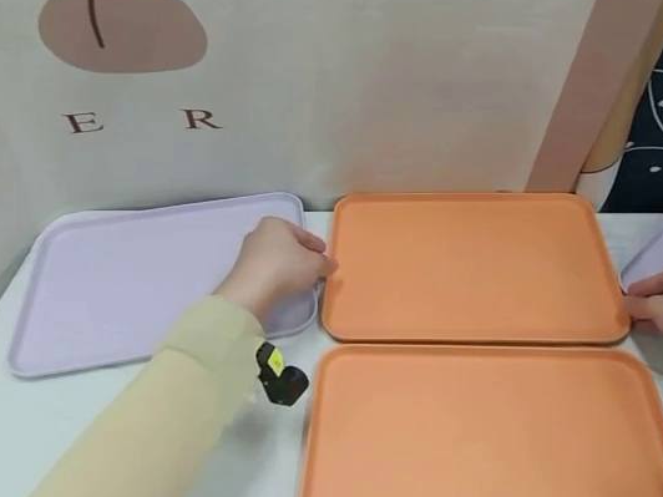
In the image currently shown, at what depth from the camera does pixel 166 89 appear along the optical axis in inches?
23.26

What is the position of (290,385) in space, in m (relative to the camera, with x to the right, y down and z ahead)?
(-0.032, 0.119, 0.487)

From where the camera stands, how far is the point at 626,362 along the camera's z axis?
1.750 feet

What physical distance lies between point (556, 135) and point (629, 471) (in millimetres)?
354

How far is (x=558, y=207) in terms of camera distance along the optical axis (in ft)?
2.181

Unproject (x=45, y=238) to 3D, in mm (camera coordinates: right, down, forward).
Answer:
(-327, -16, 704)

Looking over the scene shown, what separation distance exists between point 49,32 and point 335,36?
0.843 feet

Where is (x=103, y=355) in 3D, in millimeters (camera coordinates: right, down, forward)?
(-247, 127, 682)

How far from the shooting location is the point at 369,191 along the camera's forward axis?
69.7 cm

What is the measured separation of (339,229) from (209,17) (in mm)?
290

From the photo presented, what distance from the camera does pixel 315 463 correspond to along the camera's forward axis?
50.6cm

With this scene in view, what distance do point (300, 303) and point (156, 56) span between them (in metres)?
0.303

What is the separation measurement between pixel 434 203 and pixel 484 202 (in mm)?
59

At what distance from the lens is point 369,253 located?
64.9cm

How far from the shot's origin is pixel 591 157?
603 millimetres

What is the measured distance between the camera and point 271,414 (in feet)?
1.818

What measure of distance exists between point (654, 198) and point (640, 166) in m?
0.064

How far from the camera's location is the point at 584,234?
63.7 cm
